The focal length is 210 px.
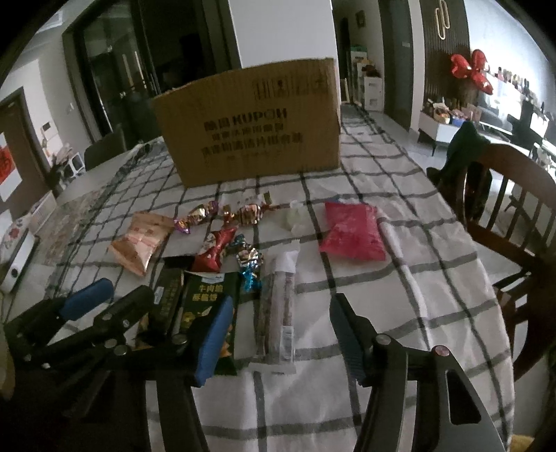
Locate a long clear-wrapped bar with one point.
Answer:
(278, 313)

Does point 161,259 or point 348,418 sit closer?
point 348,418

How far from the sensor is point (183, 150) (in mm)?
254

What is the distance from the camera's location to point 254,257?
0.181 metres

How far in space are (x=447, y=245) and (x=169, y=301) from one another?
26.8 centimetres

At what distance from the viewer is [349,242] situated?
0.174 m

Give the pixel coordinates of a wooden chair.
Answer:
(496, 205)

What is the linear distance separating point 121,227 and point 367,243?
1.133 feet

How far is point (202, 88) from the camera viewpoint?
189 mm

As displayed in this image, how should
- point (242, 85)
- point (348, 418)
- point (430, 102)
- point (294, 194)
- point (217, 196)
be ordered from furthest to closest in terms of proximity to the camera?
point (430, 102), point (217, 196), point (294, 194), point (242, 85), point (348, 418)

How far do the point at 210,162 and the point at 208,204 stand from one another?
7.1cm

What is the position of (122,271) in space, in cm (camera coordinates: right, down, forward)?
(-19.6, 3.9, 21.0)

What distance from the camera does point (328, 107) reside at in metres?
0.207

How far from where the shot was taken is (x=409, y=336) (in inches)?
4.82

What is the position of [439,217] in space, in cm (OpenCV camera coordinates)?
(17.4, -2.4, 19.0)

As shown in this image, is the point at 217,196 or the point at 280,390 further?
the point at 217,196

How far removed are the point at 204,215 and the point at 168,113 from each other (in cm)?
14.4

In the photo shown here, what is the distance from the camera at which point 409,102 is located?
76.48 inches

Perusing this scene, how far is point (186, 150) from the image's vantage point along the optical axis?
254mm

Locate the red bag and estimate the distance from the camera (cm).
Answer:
(351, 226), 17.8 cm
